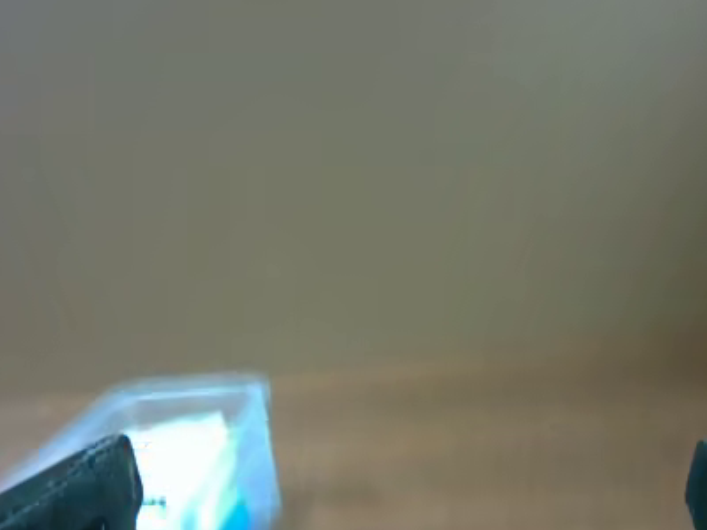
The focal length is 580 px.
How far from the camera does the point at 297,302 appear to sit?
2.110 feet

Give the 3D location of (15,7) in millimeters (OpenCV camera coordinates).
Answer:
(-317, -244, 582)

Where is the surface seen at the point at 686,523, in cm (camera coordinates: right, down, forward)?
(21.2, 16.6, 34.2)

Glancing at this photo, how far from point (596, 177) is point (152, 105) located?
0.45 metres

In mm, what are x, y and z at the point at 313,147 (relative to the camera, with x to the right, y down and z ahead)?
(-38, -118, 582)

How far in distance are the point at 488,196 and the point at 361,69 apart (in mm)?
176

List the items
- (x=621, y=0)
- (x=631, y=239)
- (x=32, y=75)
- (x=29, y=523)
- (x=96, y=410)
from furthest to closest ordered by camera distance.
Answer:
(x=32, y=75)
(x=631, y=239)
(x=621, y=0)
(x=96, y=410)
(x=29, y=523)

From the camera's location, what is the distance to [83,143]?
620 mm

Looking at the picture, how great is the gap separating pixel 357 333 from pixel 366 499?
23.2 centimetres

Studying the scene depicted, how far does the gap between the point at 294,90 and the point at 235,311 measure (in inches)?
9.84

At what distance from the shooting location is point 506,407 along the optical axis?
0.51 meters

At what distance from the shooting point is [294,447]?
0.53 metres

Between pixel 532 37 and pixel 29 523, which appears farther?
pixel 532 37

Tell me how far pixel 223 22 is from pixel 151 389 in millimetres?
338

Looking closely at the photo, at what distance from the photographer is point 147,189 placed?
626 mm

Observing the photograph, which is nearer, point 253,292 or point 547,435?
point 547,435

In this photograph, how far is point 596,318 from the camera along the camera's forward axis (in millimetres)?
594

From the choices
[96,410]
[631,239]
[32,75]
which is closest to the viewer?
[96,410]

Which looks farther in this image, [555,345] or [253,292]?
[253,292]

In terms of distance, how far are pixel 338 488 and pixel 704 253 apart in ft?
1.40

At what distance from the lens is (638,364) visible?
529 mm

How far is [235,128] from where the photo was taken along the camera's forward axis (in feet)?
1.93

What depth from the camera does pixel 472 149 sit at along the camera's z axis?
556mm
